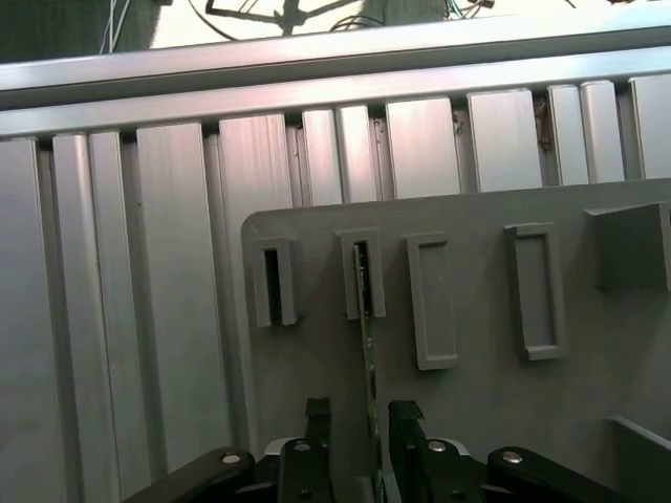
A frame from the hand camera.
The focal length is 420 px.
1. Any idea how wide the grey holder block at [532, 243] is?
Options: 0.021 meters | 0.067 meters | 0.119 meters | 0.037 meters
0.021 meters
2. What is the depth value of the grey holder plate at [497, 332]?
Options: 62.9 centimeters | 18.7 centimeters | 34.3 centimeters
18.7 centimeters
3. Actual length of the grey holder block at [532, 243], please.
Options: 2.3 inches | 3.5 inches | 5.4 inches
2.3 inches
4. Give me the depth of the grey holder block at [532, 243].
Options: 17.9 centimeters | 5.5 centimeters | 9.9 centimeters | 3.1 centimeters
17.9 centimeters
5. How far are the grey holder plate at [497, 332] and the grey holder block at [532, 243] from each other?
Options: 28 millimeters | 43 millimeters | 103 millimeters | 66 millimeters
43 millimeters
